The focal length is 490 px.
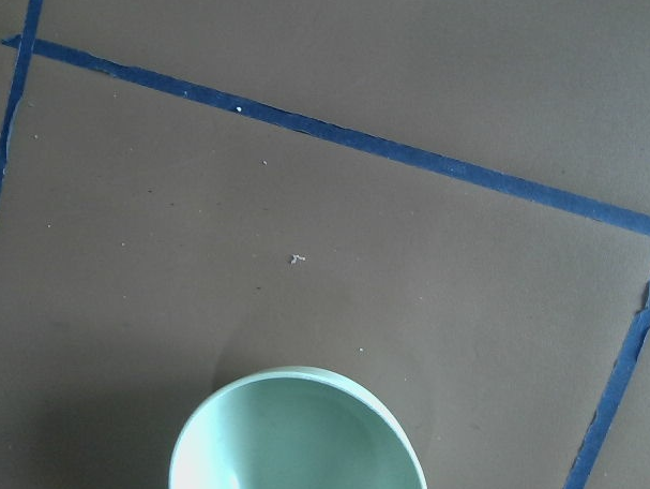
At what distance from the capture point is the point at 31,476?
1.123ft

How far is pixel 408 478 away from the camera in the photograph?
252 mm

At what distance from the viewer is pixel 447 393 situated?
29.1cm

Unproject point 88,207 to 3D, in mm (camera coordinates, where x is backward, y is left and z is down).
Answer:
(-316, 152, -24)

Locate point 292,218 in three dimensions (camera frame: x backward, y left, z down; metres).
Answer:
(-0.295, 0.019, -0.016)

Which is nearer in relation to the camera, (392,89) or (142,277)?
(392,89)

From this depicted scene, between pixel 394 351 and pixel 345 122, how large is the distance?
136mm

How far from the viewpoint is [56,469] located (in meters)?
0.339

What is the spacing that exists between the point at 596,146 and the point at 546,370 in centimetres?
12.6

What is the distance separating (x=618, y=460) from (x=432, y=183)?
187 mm

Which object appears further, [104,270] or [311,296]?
[104,270]

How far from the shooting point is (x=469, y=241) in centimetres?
28.0

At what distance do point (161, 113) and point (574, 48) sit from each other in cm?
23.7

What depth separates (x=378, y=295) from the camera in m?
0.291

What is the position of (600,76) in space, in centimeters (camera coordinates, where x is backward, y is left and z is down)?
(-26.1, -14.5, -8.8)

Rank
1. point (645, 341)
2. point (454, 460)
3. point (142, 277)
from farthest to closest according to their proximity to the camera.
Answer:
1. point (142, 277)
2. point (454, 460)
3. point (645, 341)

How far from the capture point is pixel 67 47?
12.13 inches

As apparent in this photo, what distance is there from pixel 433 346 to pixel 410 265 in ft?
0.162

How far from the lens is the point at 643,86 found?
25.8 cm

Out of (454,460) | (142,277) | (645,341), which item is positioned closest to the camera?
(645,341)

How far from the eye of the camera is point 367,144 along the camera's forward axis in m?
0.284

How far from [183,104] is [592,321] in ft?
0.874

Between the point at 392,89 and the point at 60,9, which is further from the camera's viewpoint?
the point at 60,9
